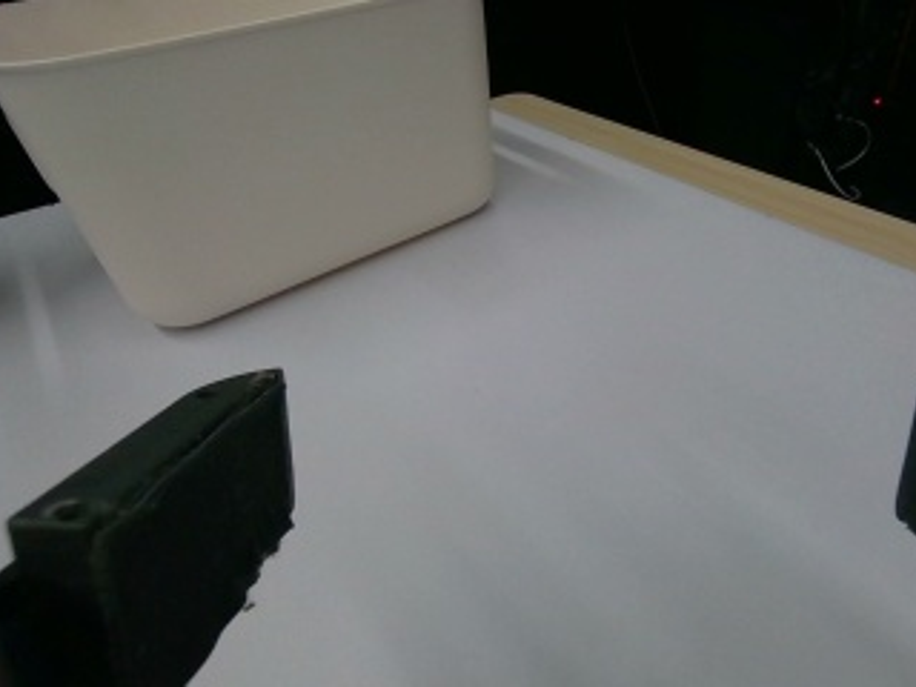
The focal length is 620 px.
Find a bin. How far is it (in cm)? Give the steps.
Position in the image: (239, 141)
Edges: (32, 163), (490, 163)
Size in the image = 490 − 32 = 458 px
True size ≈ 24.5 cm
Distance from the camera = focal length × true size / size in the image = 620 × 24.5 / 458 = 33.2 cm
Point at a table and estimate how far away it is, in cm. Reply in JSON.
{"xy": [614, 373], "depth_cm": 30.6}
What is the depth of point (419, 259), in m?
0.400
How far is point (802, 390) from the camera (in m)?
0.290
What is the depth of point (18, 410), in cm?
31.3
